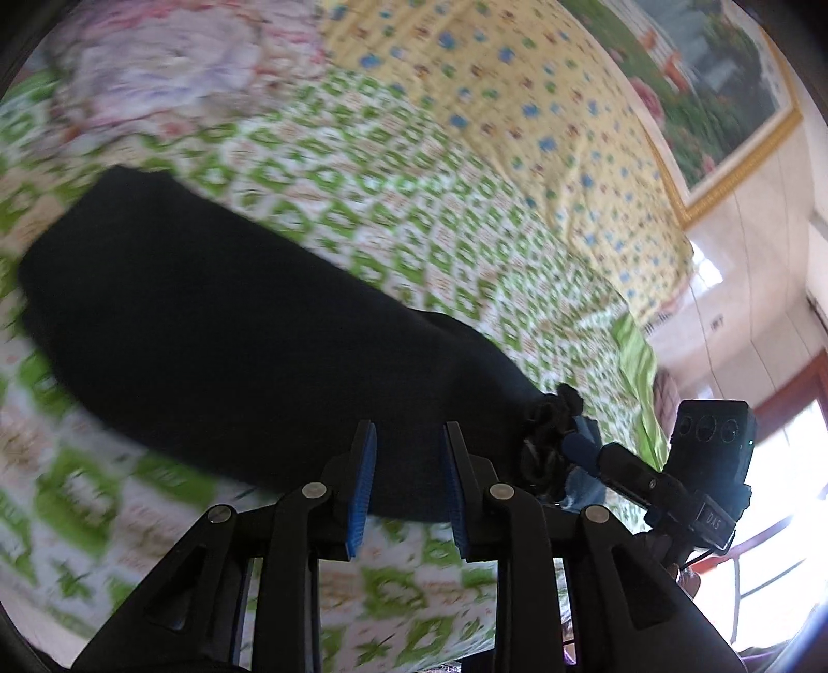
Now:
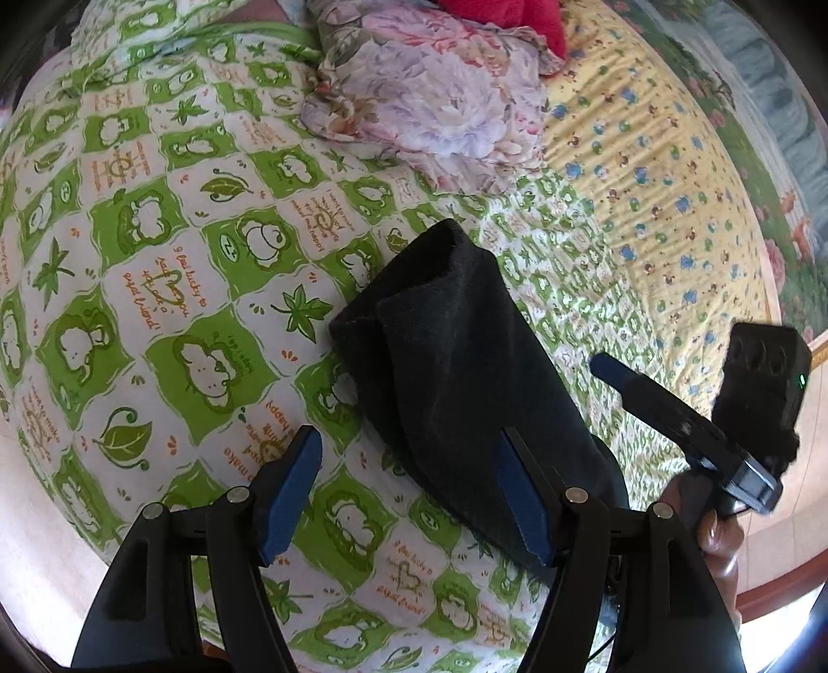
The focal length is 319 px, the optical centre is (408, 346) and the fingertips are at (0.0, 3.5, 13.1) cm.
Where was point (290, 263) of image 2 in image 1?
[10, 286]
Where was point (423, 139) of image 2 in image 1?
[150, 101]
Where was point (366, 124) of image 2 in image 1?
[88, 121]
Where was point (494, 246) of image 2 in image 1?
[247, 161]
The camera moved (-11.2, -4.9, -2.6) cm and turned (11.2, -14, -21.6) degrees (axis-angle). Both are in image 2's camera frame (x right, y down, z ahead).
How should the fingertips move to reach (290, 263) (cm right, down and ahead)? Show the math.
Match in image 1: (10, 286)
Lens distortion: too large to triangulate
Estimated depth ≈ 14.4 cm
Right of the camera ≈ -5.7 cm
Down from the camera ≈ -4.0 cm
Offset = (right, down, depth) − fingertips = (-5.7, -4.0, 14.4) − (0.0, 3.5, 13.1) = (-5.7, -7.5, 1.3) cm
Between the fingers? no
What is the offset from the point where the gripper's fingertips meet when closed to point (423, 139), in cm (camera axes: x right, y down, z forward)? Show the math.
Match in image 1: (150, 101)
Lens distortion: too large to triangulate
Estimated depth ≈ 26.0 cm
Right of the camera ≈ 1.4 cm
Down from the camera ≈ -19.9 cm
Offset = (right, down, depth) − fingertips = (1.4, -19.9, 26.0) − (0.0, 3.5, 13.1) = (1.4, -23.4, 12.9) cm
Between the fingers? no
